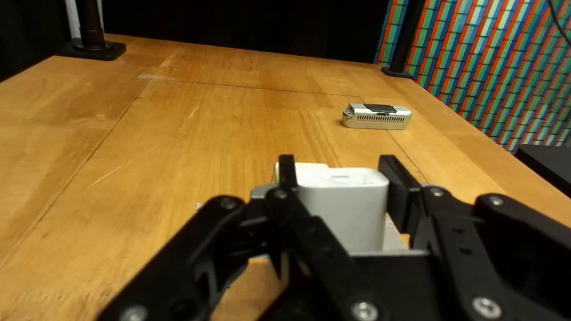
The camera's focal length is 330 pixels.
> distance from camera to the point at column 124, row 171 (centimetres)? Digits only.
27.6
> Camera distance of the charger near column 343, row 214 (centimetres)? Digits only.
15.0
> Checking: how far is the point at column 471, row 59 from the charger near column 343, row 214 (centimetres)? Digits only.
96.6
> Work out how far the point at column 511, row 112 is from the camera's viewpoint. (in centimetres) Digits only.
102.7
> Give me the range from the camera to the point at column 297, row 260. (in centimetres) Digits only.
9.3
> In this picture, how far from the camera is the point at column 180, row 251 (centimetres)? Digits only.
9.0
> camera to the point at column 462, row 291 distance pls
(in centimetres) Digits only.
7.2
